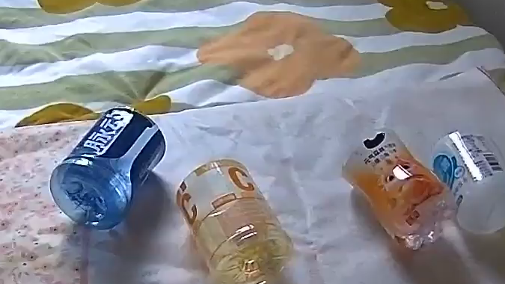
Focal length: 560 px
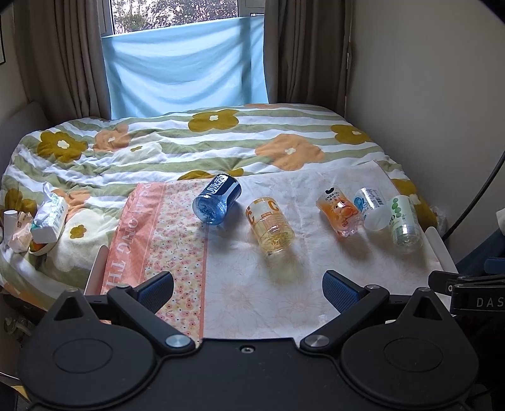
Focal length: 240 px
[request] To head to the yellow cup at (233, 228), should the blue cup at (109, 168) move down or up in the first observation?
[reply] down
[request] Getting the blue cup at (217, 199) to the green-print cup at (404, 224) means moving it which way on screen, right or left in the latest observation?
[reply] right
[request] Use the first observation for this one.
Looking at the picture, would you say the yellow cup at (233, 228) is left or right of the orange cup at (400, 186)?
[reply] left
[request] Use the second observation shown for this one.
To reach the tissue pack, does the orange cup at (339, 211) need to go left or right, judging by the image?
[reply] left
